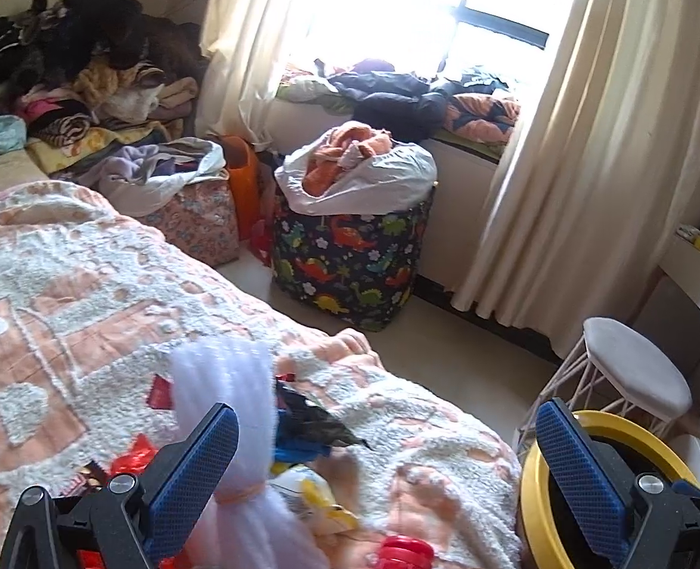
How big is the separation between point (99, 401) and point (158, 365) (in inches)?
2.33

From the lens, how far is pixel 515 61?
1.61 meters

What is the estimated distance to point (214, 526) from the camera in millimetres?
129

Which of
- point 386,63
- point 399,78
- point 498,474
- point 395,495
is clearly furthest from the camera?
point 386,63

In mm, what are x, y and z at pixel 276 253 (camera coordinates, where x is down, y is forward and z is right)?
(-110, 1263, -255)

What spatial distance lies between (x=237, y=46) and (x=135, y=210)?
855mm

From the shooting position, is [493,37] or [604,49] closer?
[604,49]

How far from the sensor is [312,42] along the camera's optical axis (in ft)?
5.86

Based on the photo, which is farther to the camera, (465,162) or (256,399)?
(465,162)

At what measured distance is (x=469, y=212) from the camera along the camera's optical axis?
1.28 meters

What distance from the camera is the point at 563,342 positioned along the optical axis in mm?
1198

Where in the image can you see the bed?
[55, 311]

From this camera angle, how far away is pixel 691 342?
3.102 ft

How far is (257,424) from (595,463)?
130 mm

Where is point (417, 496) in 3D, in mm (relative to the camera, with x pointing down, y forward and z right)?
(147, 222, 45)

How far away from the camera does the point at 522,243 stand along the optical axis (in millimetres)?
1128

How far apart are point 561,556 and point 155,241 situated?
52.1 cm

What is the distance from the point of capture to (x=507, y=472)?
0.27 meters
